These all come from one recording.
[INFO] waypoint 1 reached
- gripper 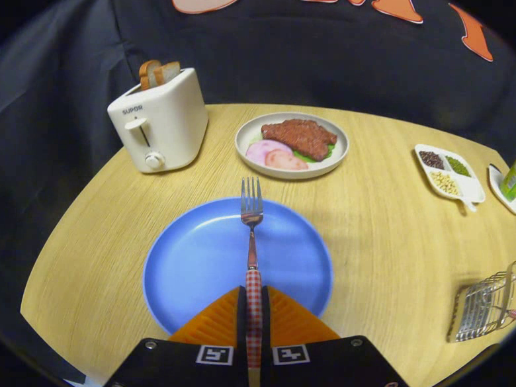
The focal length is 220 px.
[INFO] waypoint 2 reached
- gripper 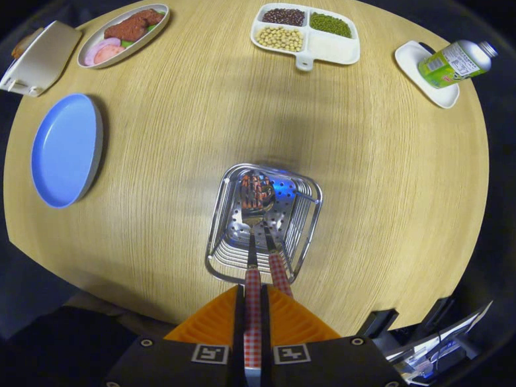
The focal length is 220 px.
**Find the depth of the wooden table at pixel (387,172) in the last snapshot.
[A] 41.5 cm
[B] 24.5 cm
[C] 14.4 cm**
[B]

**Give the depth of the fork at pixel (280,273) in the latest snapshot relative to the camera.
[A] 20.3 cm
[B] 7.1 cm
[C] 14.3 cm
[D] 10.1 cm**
[C]

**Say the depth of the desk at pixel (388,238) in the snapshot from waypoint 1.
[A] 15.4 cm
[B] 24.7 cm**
[B]

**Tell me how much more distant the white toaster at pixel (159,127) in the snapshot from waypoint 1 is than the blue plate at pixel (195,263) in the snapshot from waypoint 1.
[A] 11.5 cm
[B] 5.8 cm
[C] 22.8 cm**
[B]

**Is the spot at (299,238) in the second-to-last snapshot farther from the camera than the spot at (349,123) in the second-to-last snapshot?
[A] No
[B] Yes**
[A]

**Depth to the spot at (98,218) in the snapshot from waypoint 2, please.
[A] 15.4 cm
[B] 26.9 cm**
[B]

